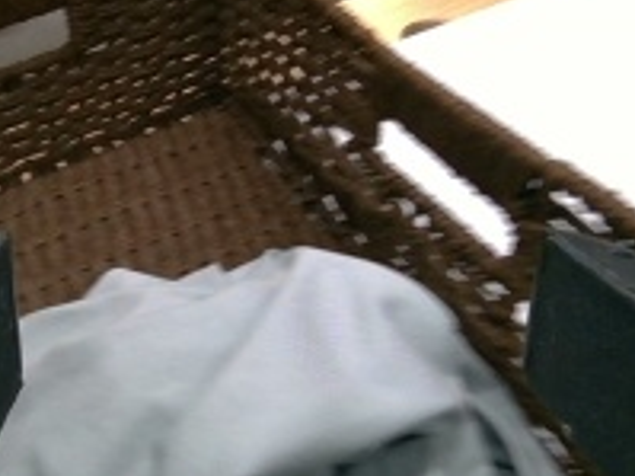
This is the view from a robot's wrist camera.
Work out how far the wicker basket at column 52, row 151 is from the camera's viewpoint. Measure in inches.

14.7

Compute the depth of the spot at pixel column 390, row 94 in camera coordinates. Measure in inches.

11.0

depth from camera for the grey cloth at column 244, row 455
Measure in inches.

6.6

Is the spot at pixel column 154, row 388 less than 10 inches from the camera?

yes

Tell me how far into the scene the spot at pixel column 138, row 289 sits, measured from the camera. Measure in inches.

9.5

Determine the distance from the spot at pixel column 138, row 289 to the grey cloth at column 244, row 455. Measure in inches.

3.7

